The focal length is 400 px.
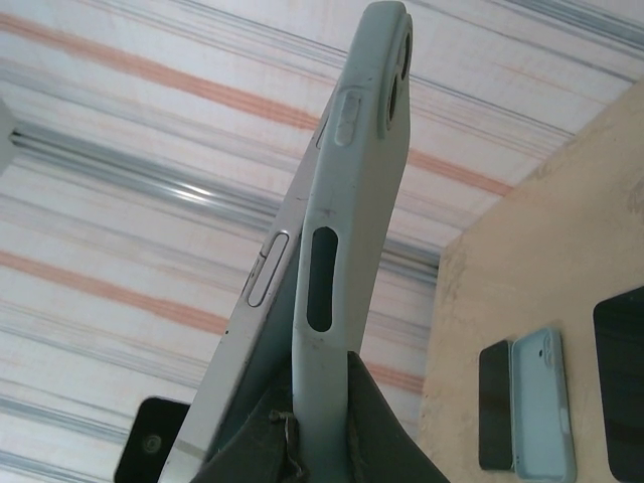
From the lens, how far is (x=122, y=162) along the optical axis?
2.750ft

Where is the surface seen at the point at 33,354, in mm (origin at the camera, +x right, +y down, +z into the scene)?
(-507, 205, 696)

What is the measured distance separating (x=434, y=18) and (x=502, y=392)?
0.43 m

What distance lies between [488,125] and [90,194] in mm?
776

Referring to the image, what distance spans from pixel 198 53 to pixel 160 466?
0.53 meters

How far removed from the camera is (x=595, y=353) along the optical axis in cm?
36.5

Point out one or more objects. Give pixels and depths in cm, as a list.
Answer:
- spare dark phone [494,403]: 47.9 cm
- phone case [347,252]: 8.3 cm
- spare pale case [538,413]: 40.6 cm

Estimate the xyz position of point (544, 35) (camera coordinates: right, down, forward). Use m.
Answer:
(0.235, -0.212, 0.409)

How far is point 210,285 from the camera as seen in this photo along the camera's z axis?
0.80 meters

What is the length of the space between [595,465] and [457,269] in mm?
424

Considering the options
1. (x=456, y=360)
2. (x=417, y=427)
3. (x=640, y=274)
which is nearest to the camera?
(x=640, y=274)

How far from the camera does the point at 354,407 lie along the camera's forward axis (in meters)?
0.07

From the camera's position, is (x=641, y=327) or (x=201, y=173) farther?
(x=201, y=173)

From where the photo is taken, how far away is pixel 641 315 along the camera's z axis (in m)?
0.32

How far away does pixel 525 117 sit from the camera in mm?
501

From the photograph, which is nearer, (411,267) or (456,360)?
(456,360)

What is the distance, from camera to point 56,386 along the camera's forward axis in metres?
0.68

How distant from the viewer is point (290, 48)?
1.661ft
